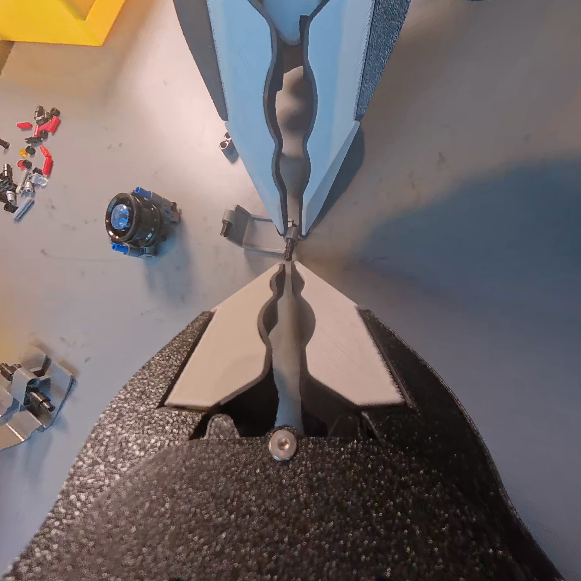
If I'm looking through this camera, how far away is the surface at (358, 205), in cm? Number only. 15.3
What's the as-the-crow-flies distance from the surface at (5, 248) to the surface at (194, 34), in cm? Number only. 26.6
How far does the camera sit from the surface at (106, 156), in cm? Number only. 21.8
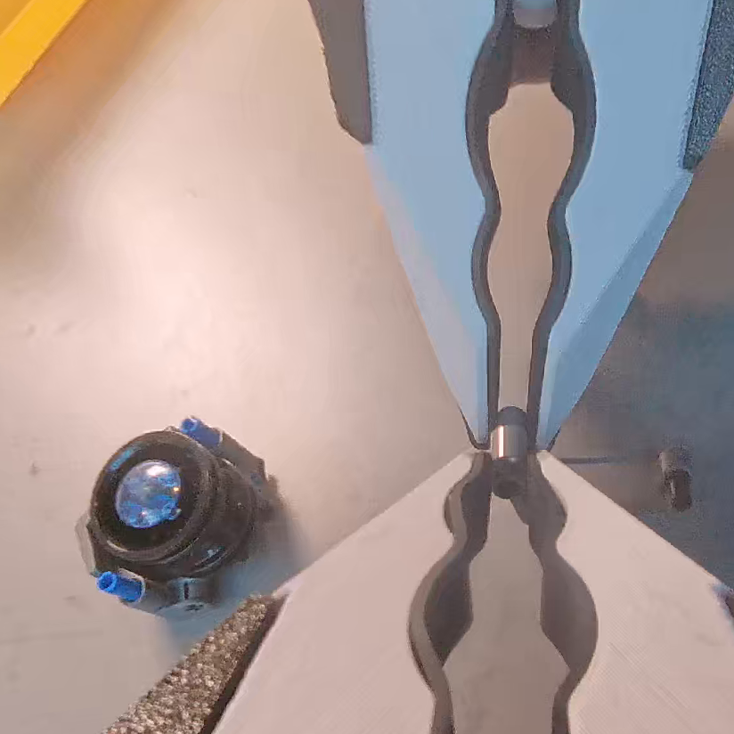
If I'm looking through this camera, how far away is the surface at (453, 615), in cm? Number only. 10.1
What's the as-the-crow-flies distance from the surface at (114, 407) to the surface at (665, 184), in cm? Number only. 17.1
How far does the camera sit from the surface at (82, 362), in cm? Number only. 25.5
